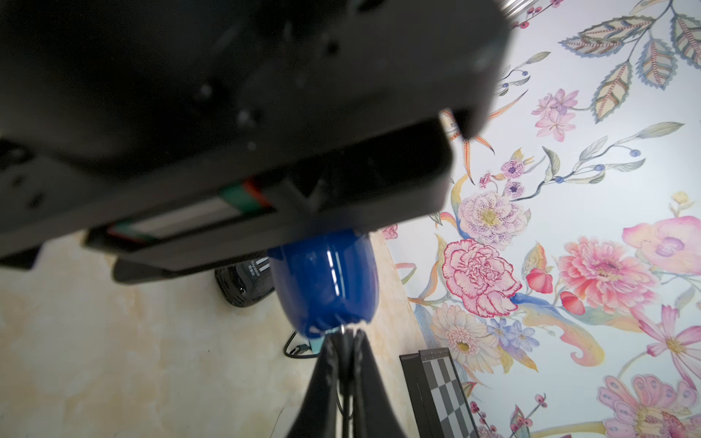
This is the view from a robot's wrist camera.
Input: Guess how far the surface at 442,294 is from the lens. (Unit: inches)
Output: The z-distance from the camera to the surface at 442,294 is 21.9 inches.
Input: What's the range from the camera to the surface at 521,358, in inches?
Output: In camera coordinates, the surface at 521,358 has a depth of 18.6 inches.
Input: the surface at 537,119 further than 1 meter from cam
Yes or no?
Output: no
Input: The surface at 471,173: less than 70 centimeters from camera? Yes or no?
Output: yes
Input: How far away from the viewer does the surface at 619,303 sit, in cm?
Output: The z-distance from the camera to the surface at 619,303 is 41.3 centimeters.
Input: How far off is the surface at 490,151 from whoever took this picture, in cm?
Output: The surface at 490,151 lies at roughly 53.7 centimeters from the camera.
